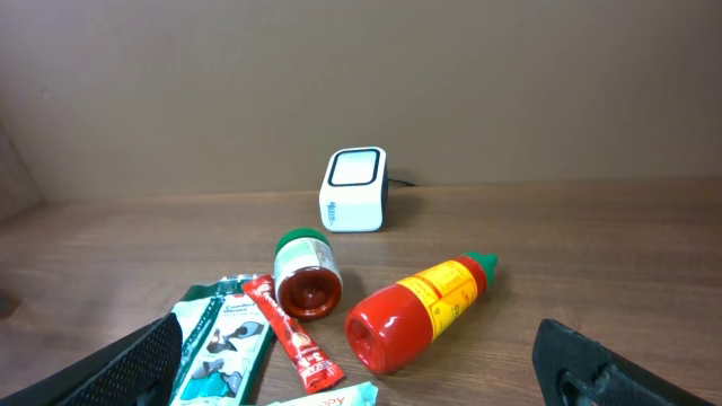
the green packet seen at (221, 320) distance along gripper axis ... 211 millimetres
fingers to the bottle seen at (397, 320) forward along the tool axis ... 143 millimetres
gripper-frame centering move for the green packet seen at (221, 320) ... Left: 138 millimetres; down: 190 millimetres
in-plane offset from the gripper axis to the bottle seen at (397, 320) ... Right: 29 millimetres; down: 126 millimetres
